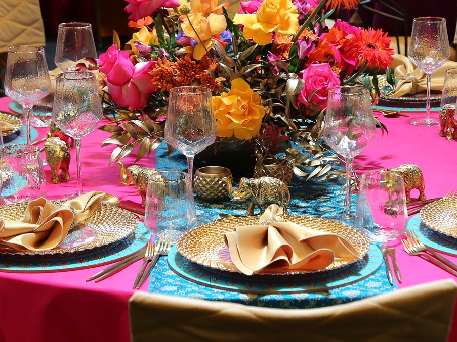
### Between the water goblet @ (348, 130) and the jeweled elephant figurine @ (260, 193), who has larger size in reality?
The water goblet

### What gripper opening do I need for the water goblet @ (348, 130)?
0.10 m

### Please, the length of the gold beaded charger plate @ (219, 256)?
0.33 m

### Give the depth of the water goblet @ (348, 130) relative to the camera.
2.03 m

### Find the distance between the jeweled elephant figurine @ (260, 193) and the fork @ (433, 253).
0.35 m

